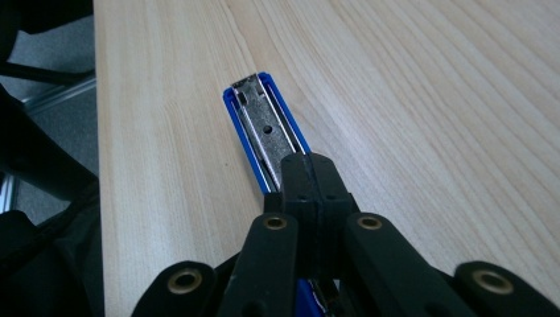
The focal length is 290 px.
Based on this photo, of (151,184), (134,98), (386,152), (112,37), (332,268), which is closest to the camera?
(332,268)

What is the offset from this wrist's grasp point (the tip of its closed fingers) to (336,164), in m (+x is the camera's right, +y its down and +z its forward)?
(0.021, -0.003, 0.038)

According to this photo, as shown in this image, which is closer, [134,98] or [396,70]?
[396,70]

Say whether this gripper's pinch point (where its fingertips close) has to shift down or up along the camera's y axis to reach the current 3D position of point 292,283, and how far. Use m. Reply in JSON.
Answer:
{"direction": "down", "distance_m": 0.016}

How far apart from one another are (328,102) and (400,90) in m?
0.041

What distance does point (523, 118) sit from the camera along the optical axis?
0.458 feet

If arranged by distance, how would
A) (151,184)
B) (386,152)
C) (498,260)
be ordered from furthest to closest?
1. (151,184)
2. (386,152)
3. (498,260)

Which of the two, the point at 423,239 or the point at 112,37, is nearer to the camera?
the point at 423,239

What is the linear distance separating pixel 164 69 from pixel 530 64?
0.225 metres

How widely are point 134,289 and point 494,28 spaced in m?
0.245

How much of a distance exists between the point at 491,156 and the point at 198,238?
150 mm

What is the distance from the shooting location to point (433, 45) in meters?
0.169

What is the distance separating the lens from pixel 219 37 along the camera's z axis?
8.29 inches

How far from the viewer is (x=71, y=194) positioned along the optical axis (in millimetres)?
386

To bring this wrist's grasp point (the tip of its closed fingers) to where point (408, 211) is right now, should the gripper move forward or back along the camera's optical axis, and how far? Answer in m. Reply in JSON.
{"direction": "forward", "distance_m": 0.020}

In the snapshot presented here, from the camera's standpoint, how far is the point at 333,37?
0.188 m

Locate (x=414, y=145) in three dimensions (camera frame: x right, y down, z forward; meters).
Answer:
(0.068, -0.006, 0.146)

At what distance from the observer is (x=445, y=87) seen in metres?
0.156

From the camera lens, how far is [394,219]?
0.434 ft

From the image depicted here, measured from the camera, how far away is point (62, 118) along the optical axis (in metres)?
1.143

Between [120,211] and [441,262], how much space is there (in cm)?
16.7

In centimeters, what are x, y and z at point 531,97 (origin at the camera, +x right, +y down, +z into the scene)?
(12.7, -3.1, 14.3)

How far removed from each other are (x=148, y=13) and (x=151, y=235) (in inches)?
7.51

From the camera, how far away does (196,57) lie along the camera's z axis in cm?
20.7

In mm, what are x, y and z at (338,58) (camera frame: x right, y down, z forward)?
(37, -62, 180)

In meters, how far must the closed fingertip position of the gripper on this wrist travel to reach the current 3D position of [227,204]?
0.058
